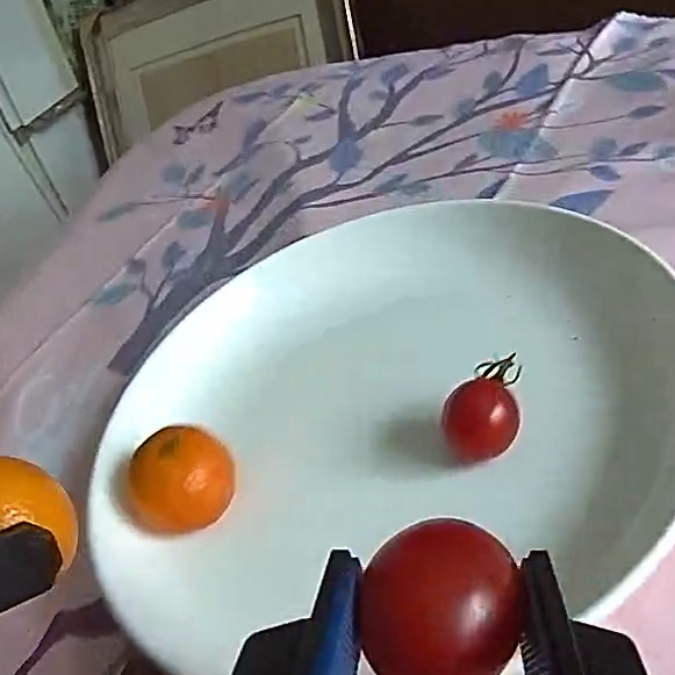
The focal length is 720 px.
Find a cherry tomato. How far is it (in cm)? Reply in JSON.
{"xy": [481, 415], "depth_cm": 25.8}
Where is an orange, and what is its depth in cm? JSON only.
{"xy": [8, 508], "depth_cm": 14.7}
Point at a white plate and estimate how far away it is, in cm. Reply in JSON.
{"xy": [392, 285], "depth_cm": 35.4}
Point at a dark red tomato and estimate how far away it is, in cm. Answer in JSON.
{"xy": [444, 610], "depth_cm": 10.6}
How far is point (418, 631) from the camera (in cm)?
10.6
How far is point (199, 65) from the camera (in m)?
1.251
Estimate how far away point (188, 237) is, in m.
0.486
